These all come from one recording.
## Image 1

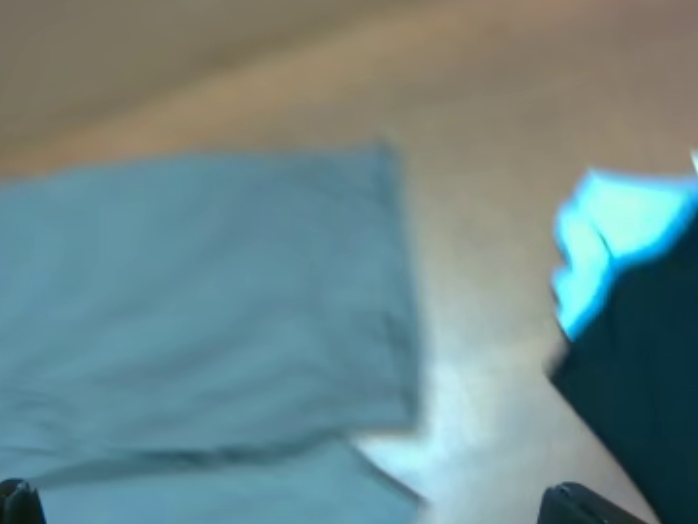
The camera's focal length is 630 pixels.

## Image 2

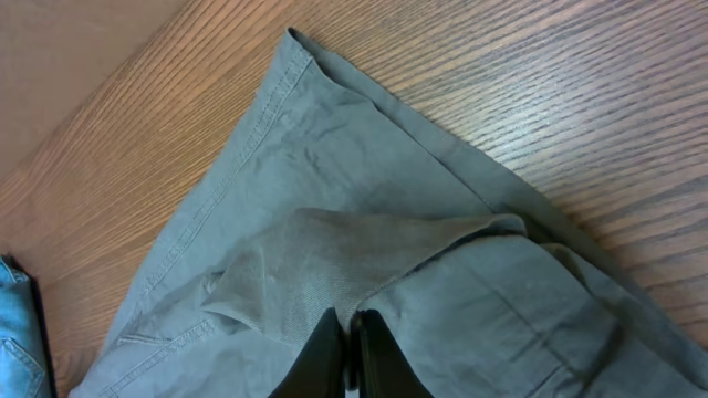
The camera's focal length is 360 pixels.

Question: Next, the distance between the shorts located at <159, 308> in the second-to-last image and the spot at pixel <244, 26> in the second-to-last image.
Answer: about 29.3 centimetres

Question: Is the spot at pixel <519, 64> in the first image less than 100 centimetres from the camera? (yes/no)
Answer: yes

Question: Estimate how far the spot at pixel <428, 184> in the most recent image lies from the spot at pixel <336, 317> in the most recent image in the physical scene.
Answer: about 13.8 centimetres

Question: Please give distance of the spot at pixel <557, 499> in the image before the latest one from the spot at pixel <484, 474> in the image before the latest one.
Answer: about 43.3 centimetres

